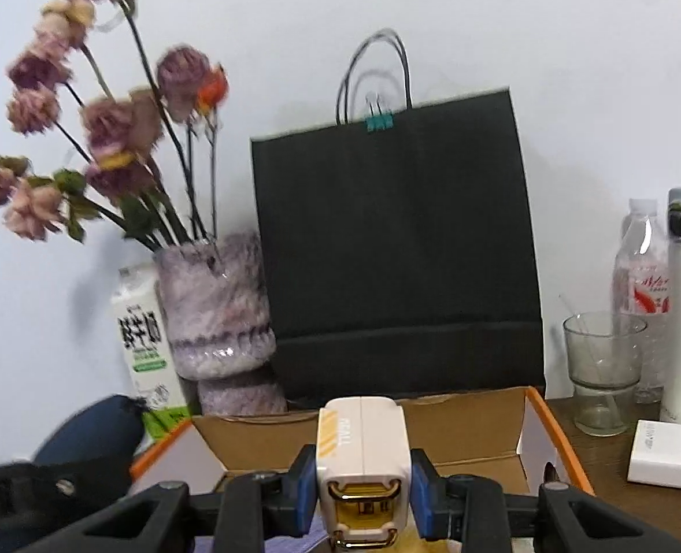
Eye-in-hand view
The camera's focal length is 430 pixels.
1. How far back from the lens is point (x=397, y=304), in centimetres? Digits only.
38.7
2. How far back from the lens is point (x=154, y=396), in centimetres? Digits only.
50.0
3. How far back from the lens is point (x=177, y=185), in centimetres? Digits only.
49.1
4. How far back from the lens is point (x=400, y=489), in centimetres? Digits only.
11.3
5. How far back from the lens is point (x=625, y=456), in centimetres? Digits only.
29.9
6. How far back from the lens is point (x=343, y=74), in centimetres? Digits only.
47.1
